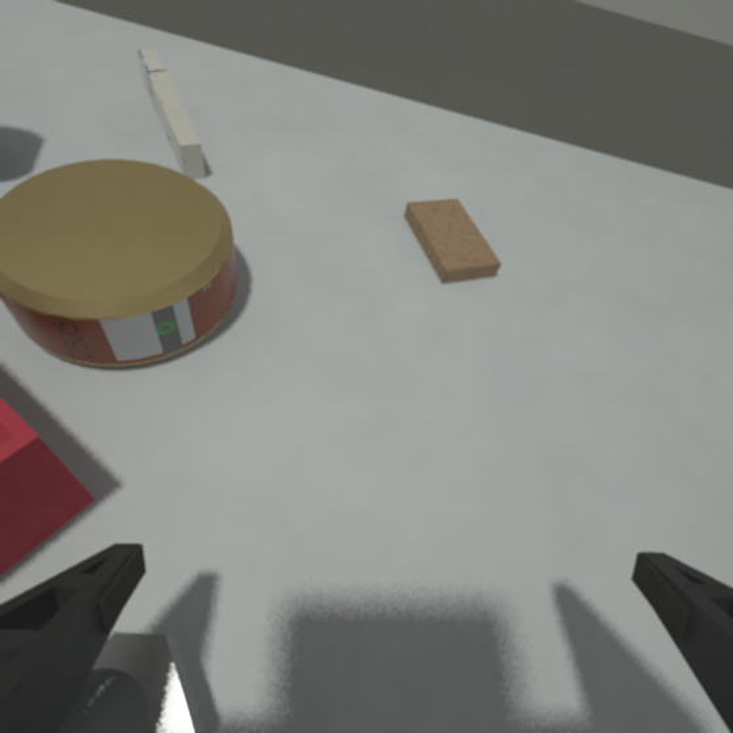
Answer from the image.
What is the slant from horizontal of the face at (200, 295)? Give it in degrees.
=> 89 degrees
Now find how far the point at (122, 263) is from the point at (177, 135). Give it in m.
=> 0.11 m
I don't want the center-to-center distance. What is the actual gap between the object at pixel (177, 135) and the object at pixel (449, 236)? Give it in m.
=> 0.11 m
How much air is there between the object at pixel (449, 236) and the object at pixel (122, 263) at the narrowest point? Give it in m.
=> 0.10 m
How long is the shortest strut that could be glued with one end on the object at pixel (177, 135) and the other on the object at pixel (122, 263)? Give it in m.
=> 0.04 m
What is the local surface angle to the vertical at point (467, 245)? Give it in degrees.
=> 90 degrees
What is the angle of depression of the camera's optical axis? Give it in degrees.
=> 54 degrees
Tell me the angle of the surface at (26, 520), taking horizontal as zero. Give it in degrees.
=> 90 degrees
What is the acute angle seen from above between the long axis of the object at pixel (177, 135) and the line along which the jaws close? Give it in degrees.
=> 63 degrees
